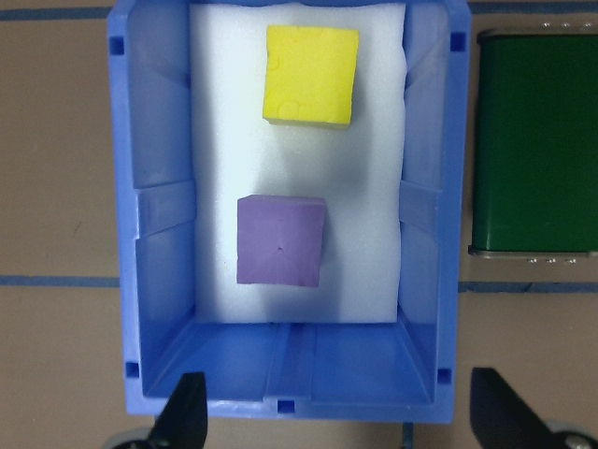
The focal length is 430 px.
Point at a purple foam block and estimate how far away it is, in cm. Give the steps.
Location: (281, 238)
Opposite edges: (237, 238), (321, 243)
Span in the image = sqrt((321 - 237)^2 + (243 - 238)^2) = 84 px
True span: about 5.7 cm
Depth = focal length * true span / span in the image = 430 * 5.7 / 84 = 29.2 cm
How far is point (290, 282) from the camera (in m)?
0.299
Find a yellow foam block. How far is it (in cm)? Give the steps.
Location: (310, 75)
Opposite edges: (307, 121), (313, 26)
Span in the image = sqrt((313 - 307)^2 + (121 - 26)^2) = 95 px
True span: about 6.0 cm
Depth = focal length * true span / span in the image = 430 * 6.0 / 95 = 27.2 cm
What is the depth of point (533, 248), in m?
0.309
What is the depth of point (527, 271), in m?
0.383
